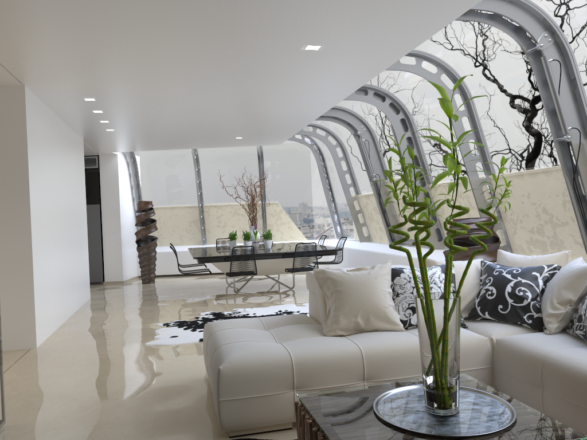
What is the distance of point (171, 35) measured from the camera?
14.0 ft

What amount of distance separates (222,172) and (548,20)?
8792 millimetres

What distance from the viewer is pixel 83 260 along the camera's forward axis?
345 inches

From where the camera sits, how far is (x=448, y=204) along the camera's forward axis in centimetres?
217

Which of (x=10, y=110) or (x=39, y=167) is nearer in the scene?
(x=10, y=110)

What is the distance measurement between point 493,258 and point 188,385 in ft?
10.9

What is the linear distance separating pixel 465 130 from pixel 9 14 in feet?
17.0

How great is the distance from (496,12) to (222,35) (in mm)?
2447

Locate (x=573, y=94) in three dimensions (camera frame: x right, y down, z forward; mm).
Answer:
(2608, -1172, 4735)

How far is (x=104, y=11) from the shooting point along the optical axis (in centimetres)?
375

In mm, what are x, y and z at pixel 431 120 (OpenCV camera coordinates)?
(1966, -1418, 7250)

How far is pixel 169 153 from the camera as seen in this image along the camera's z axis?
12.2 m

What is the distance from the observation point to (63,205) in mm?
7374

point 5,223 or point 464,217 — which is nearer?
point 5,223

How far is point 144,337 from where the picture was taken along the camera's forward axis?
19.5 feet

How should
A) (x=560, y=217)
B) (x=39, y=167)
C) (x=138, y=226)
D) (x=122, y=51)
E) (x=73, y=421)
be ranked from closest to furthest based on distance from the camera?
1. (x=73, y=421)
2. (x=122, y=51)
3. (x=560, y=217)
4. (x=39, y=167)
5. (x=138, y=226)

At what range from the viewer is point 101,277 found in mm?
11394

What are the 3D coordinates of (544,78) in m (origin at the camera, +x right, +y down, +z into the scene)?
(2.35, -1.33, 4.76)

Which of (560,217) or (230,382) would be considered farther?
(560,217)

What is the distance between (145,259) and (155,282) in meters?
0.59

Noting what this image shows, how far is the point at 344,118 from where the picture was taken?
358 inches

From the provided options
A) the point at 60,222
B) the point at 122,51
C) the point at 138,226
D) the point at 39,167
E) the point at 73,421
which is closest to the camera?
the point at 73,421

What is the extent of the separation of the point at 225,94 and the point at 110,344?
326 centimetres
